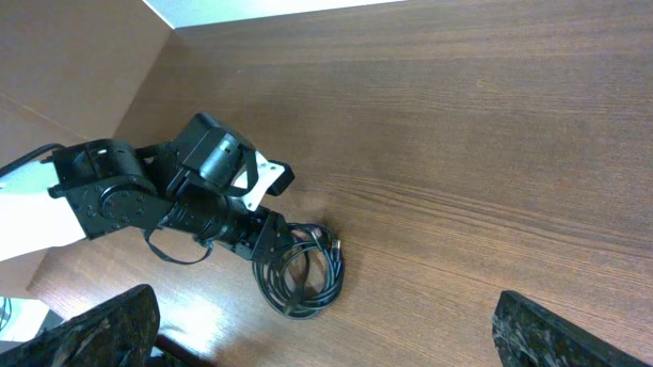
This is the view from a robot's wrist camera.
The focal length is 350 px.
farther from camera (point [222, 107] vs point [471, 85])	Point [222, 107].
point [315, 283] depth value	0.52 m.
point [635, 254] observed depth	0.37 m.
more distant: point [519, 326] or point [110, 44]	Point [110, 44].
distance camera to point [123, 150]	0.32 m.
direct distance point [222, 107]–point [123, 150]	0.50 m.
